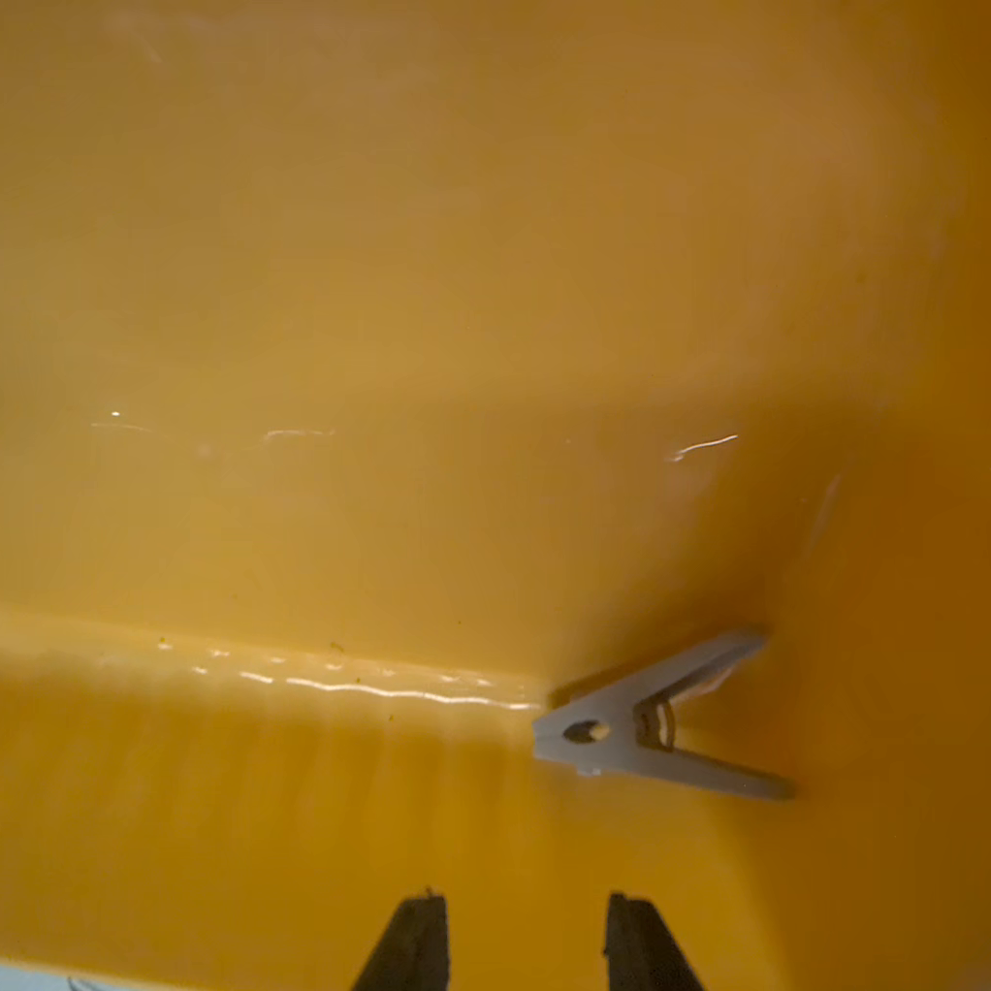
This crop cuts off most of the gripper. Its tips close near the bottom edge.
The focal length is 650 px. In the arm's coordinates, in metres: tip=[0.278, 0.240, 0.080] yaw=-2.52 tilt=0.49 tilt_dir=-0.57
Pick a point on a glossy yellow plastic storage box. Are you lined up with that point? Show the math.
Glossy yellow plastic storage box: at (217, 390)
Going straight down, the gripper lands at: (574, 802)
Gap right in the picture ≈ -0.064 m
Gap up in the picture ≈ 0.081 m
Picture right, in the arm's axes = (cos(yaw), sin(yaw)) = (cos(-2.52), sin(-2.52)) = (-0.813, -0.582)
Picture up, in the arm's axes = (-sin(yaw), cos(yaw)) = (0.582, -0.813)
Move = gap right · picture right + gap up · picture up = -0.064 · (-0.813, -0.582) + 0.081 · (0.582, -0.813) = (0.099, -0.029) m
Target = tip + move = (0.278, 0.240) + (0.099, -0.029) = (0.377, 0.211) m
Length of the move = √(0.099² + (-0.029)²) = 0.103 m
Lined up (within 0.02 m)? 0.103 ≥ 0.02, so no
